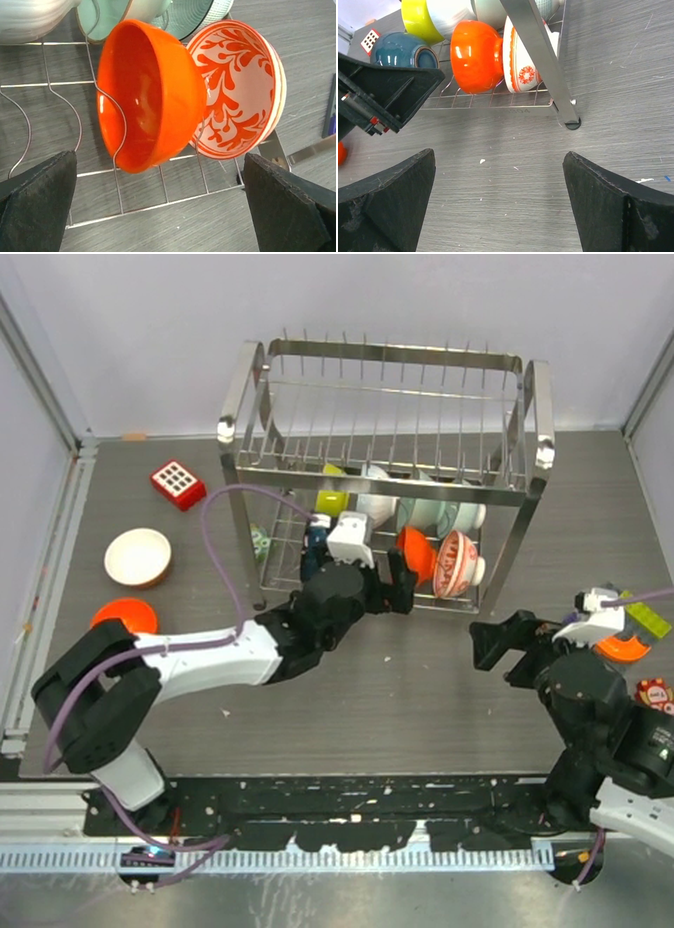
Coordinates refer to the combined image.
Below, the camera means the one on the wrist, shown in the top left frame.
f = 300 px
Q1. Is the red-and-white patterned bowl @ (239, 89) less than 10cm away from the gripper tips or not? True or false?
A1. False

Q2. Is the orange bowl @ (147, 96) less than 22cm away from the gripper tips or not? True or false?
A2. True

